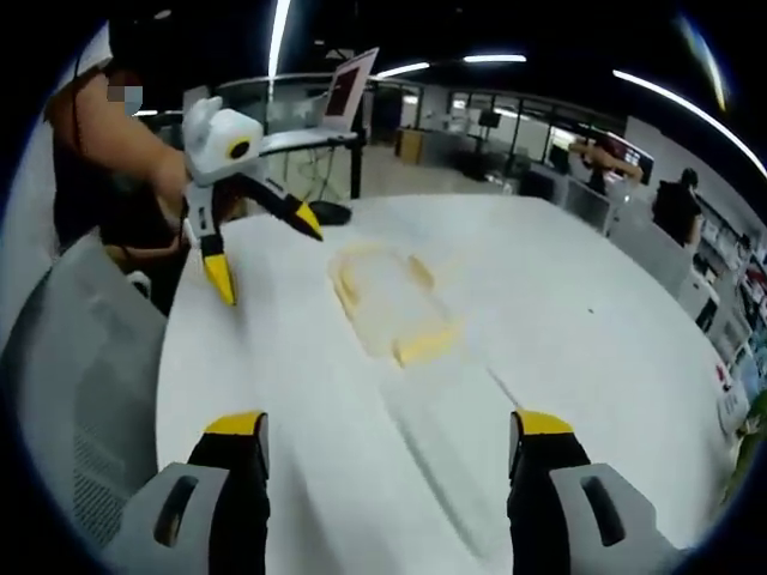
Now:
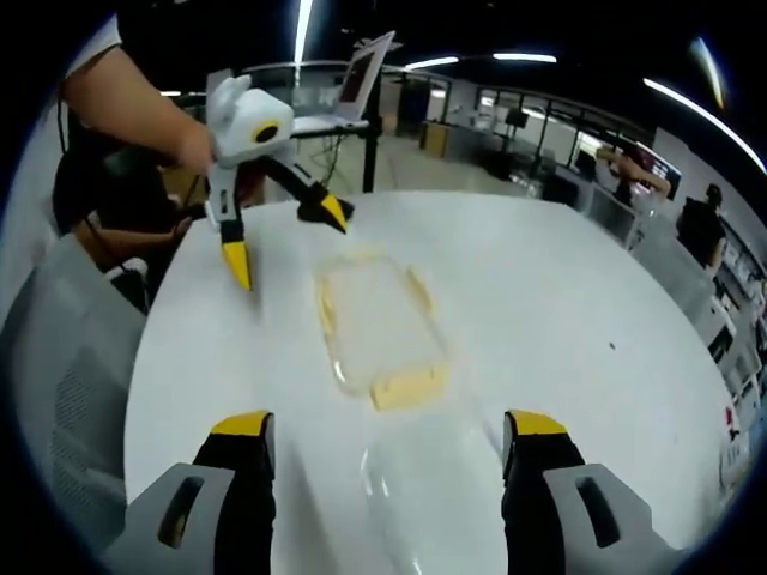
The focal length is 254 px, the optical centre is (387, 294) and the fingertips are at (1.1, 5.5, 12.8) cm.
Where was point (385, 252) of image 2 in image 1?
[386, 244]
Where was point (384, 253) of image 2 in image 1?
[386, 245]
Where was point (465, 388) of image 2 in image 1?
[472, 348]
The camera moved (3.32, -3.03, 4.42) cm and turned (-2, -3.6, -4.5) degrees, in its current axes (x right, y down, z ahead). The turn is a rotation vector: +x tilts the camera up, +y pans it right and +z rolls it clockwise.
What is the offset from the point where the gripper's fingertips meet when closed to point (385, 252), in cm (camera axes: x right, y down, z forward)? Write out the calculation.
Match in image 1: (386, 244)
Lens distortion: small
With the camera's turn undone = (386, 244) rotated by (2, 3.6, 4.5) degrees = (406, 235)
Disparity in x = 406 - 385 = 21 px
Pixels from centre = 406 - 387 = 19 px
Depth = (focal length * move right - pixels from centre * move ahead) / disparity = (254 * 3.32 - 19 * 4.42) / 21 = (843.28 - 83.98) / 21 = 759.3 / 21 = 36.2 cm
Right of the camera = (x - centre x) * depth / focal length = (385 - 387) * 36.2 / 254 = -0.3 cm
Down from the camera = (y - centre y) * depth / focal length = (252 - 294) * 36.2 / 254 = -6.0 cm
Offset = (right, down, depth) - fingertips = (-0.3, -6.0, 36.2) - (1.1, 5.5, 12.8) = (-1.4, -11.5, 23.4) cm
If I closed now, would that point be between the fingertips? no
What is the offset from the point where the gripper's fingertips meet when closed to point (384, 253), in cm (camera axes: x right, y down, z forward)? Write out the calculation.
Match in image 1: (386, 245)
Lens distortion: small
With the camera's turn undone = (386, 245) rotated by (2, 3.6, 4.5) degrees = (406, 236)
Disparity in x = 406 - 384 = 22 px
Pixels from centre = 406 - 387 = 19 px
Depth = (focal length * move right - pixels from centre * move ahead) / disparity = (254 * 3.32 - 19 * 4.42) / 22 = (843.28 - 83.98) / 22 = 759.3 / 22 = 34.5 cm
Right of the camera ≈ -0.5 cm
Down from the camera ≈ -5.7 cm
Offset = (right, down, depth) - fingertips = (-0.5, -5.7, 34.5) - (1.1, 5.5, 12.8) = (-1.6, -11.2, 21.7) cm
If I closed now, would that point be between the fingertips? no
